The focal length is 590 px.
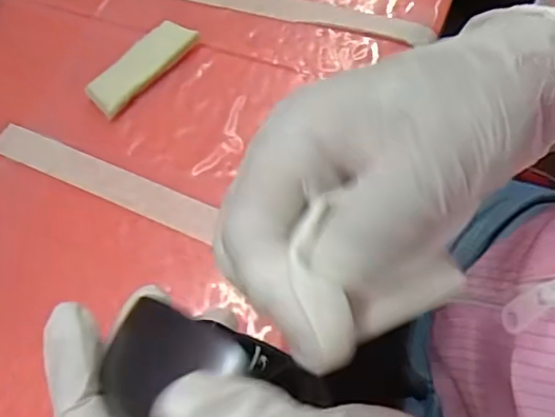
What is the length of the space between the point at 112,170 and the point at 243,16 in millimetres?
125

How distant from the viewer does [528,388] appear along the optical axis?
0.193 metres

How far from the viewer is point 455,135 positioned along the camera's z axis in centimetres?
15.2

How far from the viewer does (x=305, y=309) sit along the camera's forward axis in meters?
0.152

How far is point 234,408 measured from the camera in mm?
131

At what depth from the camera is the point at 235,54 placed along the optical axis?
0.350 meters

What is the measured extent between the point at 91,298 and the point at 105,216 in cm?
4.3

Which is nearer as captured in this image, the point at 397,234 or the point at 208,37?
the point at 397,234

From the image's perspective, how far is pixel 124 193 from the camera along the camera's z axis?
1.014 ft

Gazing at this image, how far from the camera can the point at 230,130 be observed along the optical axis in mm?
322

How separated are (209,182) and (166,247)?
0.135 ft

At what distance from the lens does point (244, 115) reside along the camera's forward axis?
0.328 m

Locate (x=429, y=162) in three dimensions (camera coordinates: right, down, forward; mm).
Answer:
(38, -11, 147)

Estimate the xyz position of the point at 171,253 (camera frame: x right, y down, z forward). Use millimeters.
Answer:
(-52, 22, 293)

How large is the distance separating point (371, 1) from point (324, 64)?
0.056 meters

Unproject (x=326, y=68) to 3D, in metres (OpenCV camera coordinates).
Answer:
(0.028, -0.081, 0.343)

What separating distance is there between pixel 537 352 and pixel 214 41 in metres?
0.246

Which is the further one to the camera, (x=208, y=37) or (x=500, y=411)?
(x=208, y=37)

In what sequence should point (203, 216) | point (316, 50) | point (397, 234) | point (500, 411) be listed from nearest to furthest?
point (397, 234), point (500, 411), point (203, 216), point (316, 50)

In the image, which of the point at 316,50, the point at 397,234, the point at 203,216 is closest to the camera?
the point at 397,234

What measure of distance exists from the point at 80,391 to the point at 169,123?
18.9 cm

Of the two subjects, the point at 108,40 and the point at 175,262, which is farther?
the point at 108,40

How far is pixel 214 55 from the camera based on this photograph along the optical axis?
34.8 centimetres
